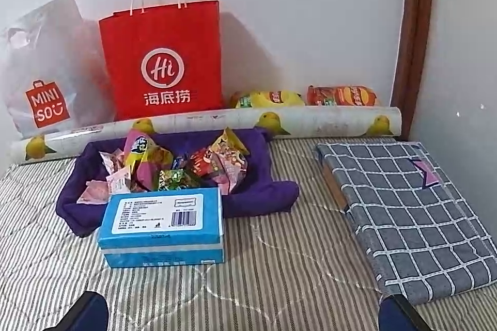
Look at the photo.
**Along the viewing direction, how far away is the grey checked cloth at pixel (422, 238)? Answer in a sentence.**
Looking through the camera, the grey checked cloth at pixel (422, 238) is about 398 millimetres away.

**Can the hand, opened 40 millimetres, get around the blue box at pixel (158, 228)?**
no

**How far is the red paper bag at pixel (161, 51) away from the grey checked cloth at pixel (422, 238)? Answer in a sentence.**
The segment joining the red paper bag at pixel (161, 51) and the grey checked cloth at pixel (422, 238) has a length of 547 millimetres.

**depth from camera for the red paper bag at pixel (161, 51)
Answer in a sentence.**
The camera depth at the red paper bag at pixel (161, 51) is 538 millimetres.

